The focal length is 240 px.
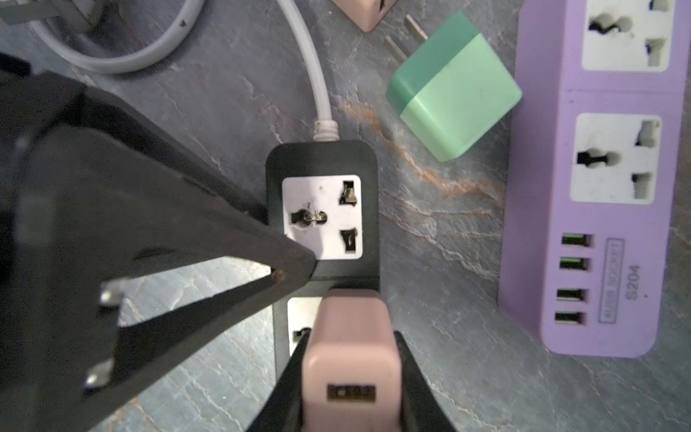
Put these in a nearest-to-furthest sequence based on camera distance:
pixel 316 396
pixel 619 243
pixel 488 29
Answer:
pixel 316 396 → pixel 619 243 → pixel 488 29

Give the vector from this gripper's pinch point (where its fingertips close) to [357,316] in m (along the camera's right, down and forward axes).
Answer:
(0.004, -0.018, -0.017)

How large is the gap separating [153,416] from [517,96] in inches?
10.07

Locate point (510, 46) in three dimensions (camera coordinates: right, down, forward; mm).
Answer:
(85, -80, 128)

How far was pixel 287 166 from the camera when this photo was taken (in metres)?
0.10

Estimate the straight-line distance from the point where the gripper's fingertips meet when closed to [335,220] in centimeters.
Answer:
4.7

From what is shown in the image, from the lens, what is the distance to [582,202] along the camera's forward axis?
101 mm

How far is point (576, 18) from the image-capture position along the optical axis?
9.7cm

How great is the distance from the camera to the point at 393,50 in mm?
129

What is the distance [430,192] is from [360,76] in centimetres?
7.1

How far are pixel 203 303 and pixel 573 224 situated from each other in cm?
14.5

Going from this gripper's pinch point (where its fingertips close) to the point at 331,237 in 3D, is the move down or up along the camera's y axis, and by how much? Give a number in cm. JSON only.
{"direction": "up", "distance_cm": 3.9}

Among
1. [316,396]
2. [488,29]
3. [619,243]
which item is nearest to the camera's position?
[316,396]

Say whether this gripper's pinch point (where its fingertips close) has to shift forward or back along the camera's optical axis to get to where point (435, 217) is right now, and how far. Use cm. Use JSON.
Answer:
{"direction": "forward", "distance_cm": 4.0}

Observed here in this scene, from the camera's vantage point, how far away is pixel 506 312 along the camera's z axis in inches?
5.04

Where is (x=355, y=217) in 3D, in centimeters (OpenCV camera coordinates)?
(0.3, 0.4, 10.5)

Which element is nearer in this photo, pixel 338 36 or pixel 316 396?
pixel 316 396

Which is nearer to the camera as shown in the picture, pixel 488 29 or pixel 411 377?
pixel 411 377

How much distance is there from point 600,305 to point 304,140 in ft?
0.51

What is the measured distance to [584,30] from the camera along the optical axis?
97mm

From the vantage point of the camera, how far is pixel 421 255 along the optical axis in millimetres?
136

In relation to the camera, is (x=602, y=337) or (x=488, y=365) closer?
(x=602, y=337)

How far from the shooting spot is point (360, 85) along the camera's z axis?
5.20 inches

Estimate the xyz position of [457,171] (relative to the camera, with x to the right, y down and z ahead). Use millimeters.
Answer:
(59, -19, 132)

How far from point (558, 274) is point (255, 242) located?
12.2 centimetres

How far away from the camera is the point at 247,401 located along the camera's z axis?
0.14 m

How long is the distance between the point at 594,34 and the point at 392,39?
0.276 feet
